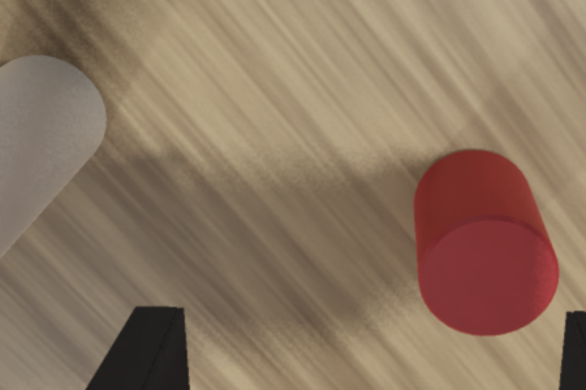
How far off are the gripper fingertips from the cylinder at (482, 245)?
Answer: 1.8 in
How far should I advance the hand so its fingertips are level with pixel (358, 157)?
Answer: 2.9 in
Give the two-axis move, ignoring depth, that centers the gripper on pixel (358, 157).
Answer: left: 0.2 in and up: 0.2 in
